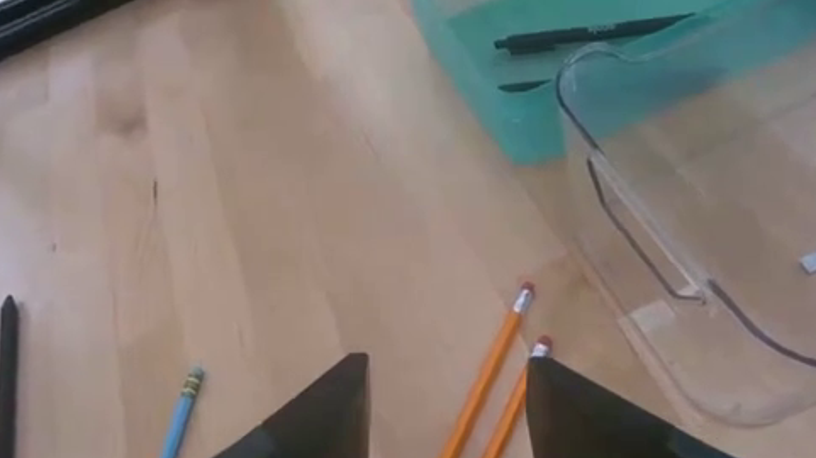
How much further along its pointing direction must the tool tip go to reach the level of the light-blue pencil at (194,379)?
That'd be 0.19 m.
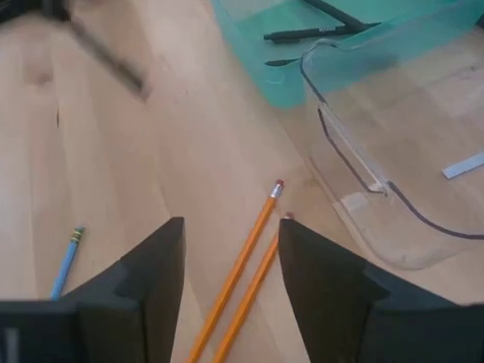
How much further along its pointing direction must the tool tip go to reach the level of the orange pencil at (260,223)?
That'd be 0.16 m.
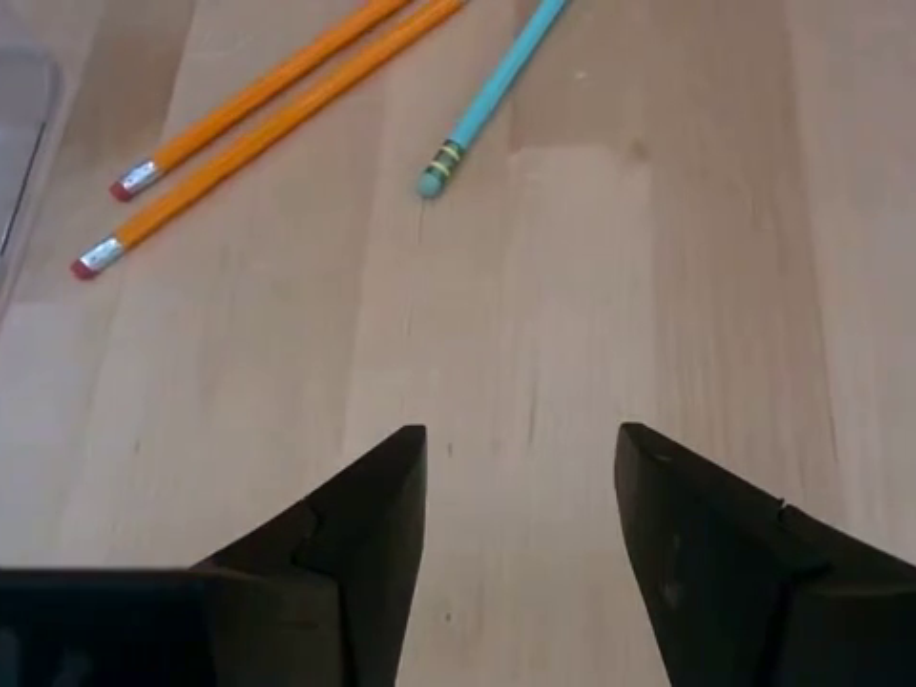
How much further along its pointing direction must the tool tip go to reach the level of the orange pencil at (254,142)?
That'd be 0.14 m.
